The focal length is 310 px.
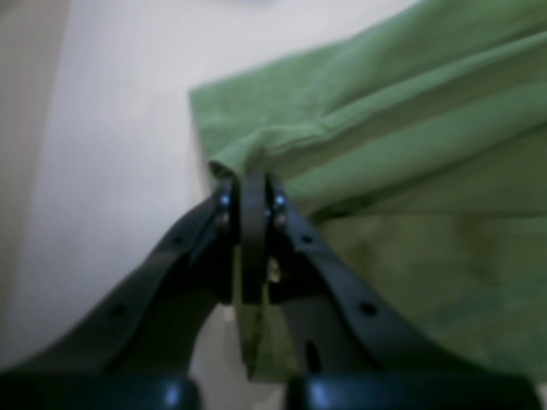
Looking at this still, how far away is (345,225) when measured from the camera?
179 mm

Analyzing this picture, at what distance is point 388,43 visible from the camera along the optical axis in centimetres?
17.4

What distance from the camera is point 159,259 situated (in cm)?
7.6

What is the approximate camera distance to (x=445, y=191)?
0.18 meters

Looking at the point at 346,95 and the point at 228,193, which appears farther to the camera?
the point at 346,95

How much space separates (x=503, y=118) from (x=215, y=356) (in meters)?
0.22

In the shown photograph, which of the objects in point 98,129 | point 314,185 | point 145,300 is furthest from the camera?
point 98,129

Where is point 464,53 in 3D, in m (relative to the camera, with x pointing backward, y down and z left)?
(-0.176, -0.082, -0.102)

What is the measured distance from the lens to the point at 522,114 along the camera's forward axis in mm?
174

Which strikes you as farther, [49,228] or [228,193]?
[49,228]

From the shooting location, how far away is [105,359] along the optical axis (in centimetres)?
4.9

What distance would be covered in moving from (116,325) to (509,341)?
201 millimetres

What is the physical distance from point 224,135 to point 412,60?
0.11 meters

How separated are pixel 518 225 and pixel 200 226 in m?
0.18

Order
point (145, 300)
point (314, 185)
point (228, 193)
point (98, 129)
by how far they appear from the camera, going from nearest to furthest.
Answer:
point (145, 300)
point (228, 193)
point (314, 185)
point (98, 129)

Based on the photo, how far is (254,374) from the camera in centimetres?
19.1

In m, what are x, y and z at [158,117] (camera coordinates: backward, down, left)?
(-0.211, -0.061, 0.081)

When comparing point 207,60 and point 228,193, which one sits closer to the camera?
point 228,193

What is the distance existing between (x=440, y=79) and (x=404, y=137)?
0.04 metres

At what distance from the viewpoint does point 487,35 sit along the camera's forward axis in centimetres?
17.5

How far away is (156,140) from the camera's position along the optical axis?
211mm

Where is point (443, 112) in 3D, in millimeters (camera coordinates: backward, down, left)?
(-177, -50, -91)

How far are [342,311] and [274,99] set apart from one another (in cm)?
14.6
